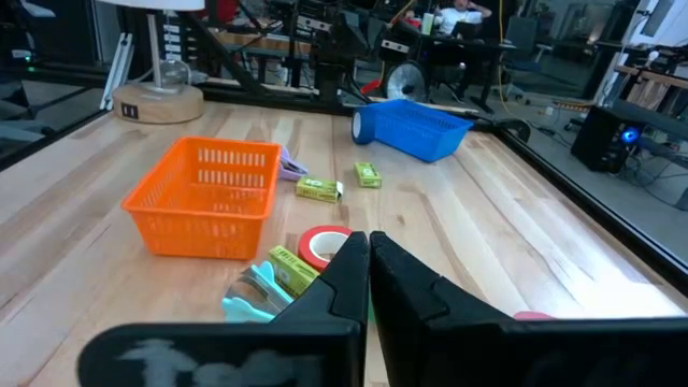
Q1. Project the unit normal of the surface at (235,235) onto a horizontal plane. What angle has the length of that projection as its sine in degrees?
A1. 80

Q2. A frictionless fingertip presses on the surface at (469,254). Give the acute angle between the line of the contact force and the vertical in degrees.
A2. 0

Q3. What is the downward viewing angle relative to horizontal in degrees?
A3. 30

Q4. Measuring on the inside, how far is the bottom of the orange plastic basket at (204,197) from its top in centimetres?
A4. 5

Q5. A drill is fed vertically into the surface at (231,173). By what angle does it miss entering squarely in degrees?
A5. 77

